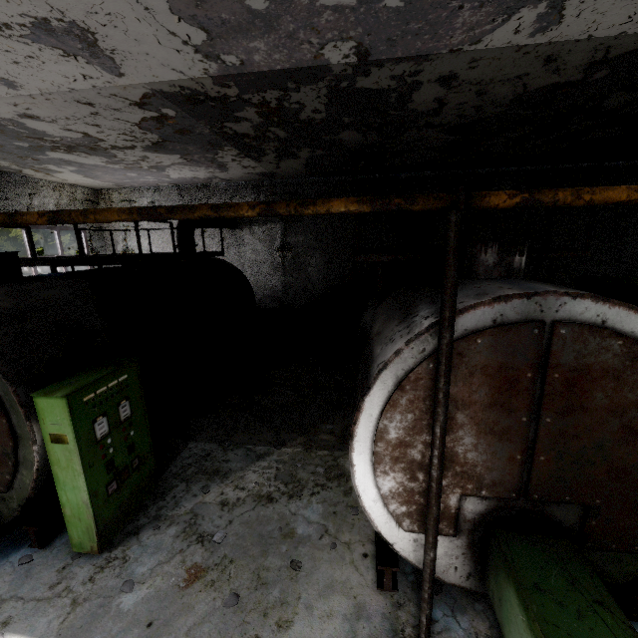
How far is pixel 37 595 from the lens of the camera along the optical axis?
4000mm

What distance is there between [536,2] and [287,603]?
775 centimetres

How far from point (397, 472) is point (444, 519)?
0.78 meters

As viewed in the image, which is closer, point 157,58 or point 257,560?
point 257,560

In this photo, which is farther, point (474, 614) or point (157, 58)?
point (157, 58)

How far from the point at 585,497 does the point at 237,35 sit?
22.4 ft

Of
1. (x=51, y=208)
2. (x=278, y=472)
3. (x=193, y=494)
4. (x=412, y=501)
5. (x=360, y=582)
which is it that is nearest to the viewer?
(x=412, y=501)

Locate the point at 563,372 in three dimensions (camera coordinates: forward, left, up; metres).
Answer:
(3.00, -2.30, -0.50)

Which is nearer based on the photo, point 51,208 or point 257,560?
point 257,560

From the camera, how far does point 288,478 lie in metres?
5.89

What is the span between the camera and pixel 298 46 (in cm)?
450

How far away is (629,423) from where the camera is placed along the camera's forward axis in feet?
9.93

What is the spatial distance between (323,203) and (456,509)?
3486 mm

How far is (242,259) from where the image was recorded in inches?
596

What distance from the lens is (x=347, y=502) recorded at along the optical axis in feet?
17.4

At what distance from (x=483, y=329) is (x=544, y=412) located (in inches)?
40.7

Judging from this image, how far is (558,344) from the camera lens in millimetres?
2943

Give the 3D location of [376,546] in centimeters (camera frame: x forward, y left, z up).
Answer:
(449, -81, -321)

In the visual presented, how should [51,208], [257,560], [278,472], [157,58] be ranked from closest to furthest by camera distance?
[257,560], [157,58], [278,472], [51,208]

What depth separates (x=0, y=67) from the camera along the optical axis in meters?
4.84

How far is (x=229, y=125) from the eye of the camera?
7434 millimetres

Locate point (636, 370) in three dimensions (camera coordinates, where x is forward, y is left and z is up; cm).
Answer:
(291, -289, -47)

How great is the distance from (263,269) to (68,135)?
27.5 feet
